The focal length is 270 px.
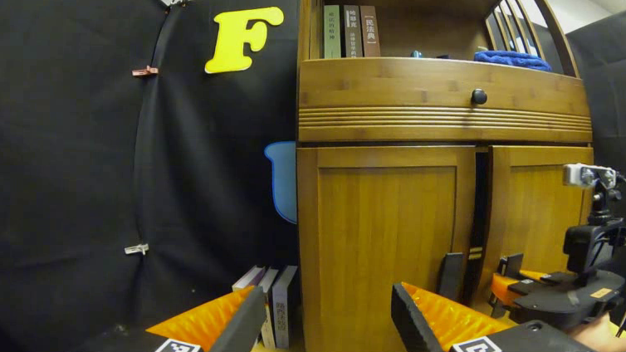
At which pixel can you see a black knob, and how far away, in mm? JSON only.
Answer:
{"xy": [478, 96], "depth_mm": 338}

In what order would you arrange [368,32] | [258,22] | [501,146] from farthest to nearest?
[258,22], [368,32], [501,146]

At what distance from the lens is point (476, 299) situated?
1.182 ft

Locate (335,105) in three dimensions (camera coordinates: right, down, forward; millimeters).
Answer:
(35, -125, 402)

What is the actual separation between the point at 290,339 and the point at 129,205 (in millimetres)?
736

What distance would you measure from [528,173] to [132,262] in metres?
1.175

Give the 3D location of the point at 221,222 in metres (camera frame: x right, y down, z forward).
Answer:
(-0.328, 0.192, 0.897)

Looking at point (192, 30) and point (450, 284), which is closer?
point (450, 284)

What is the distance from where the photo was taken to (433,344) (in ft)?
0.251

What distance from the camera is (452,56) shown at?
71.4 cm

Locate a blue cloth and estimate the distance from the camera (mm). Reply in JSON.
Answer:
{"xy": [511, 59], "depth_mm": 394}

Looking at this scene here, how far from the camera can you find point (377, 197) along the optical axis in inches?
15.88

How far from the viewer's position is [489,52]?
1.362 ft

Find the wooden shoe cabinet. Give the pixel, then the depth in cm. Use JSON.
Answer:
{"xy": [445, 117], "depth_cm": 36.8}

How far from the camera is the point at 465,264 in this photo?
0.383 meters

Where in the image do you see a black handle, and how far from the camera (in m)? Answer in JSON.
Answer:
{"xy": [451, 275], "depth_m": 0.359}

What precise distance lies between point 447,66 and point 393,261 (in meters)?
0.381

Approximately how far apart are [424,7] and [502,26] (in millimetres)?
279

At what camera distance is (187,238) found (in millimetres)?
897

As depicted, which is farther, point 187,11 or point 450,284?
point 187,11

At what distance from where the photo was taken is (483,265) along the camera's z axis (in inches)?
14.11
